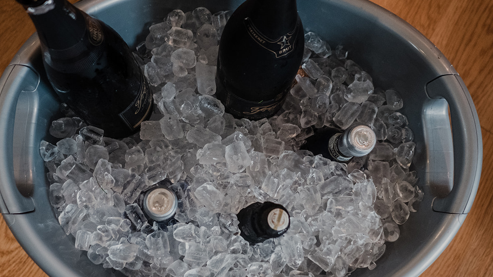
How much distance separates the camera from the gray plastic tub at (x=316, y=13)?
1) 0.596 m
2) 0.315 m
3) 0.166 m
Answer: 1
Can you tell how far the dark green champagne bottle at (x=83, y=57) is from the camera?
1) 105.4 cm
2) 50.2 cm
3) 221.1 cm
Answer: 2
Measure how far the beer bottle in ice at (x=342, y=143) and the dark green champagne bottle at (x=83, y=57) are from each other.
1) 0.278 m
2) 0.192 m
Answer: 1
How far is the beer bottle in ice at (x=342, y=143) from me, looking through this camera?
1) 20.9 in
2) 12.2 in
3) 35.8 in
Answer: 1
